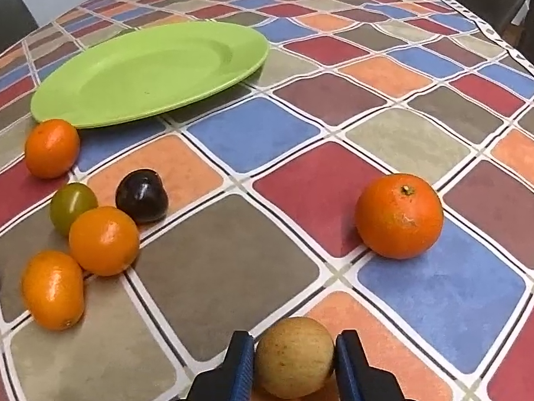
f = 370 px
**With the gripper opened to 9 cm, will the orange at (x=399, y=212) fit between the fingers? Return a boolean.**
true

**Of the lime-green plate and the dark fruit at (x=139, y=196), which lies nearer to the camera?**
the dark fruit

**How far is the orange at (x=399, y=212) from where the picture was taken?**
15.0 cm

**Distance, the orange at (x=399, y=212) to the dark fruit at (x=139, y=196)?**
12.0 cm

